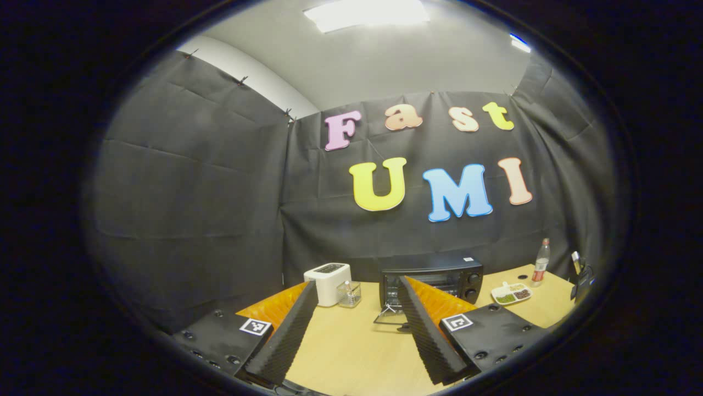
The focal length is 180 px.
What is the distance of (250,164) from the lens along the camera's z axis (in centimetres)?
98.4

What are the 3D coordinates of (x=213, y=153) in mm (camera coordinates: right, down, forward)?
(-794, -309, 748)

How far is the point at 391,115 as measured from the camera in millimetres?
1129

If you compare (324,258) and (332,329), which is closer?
(332,329)

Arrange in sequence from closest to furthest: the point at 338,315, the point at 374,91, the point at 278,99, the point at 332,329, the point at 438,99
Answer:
the point at 332,329
the point at 338,315
the point at 438,99
the point at 278,99
the point at 374,91

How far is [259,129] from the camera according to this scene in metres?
1.102

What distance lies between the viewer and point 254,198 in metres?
0.958

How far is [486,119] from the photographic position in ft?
2.748

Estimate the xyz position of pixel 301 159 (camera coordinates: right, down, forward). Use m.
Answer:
(-0.381, -0.358, 1.257)

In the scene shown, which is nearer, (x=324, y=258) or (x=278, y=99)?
(x=324, y=258)

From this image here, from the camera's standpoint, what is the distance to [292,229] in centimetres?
110.6

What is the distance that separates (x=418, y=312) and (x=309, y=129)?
1539mm

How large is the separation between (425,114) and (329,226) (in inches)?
43.05

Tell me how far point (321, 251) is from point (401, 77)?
9.587ft

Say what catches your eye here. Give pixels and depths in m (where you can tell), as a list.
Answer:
- small clear holder [349, 293]
- oven [439, 275]
- white toaster [328, 281]: 0.621 m

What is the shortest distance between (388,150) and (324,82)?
2.374m

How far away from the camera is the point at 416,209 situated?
91.5 centimetres

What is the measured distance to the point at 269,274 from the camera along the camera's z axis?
0.907 m
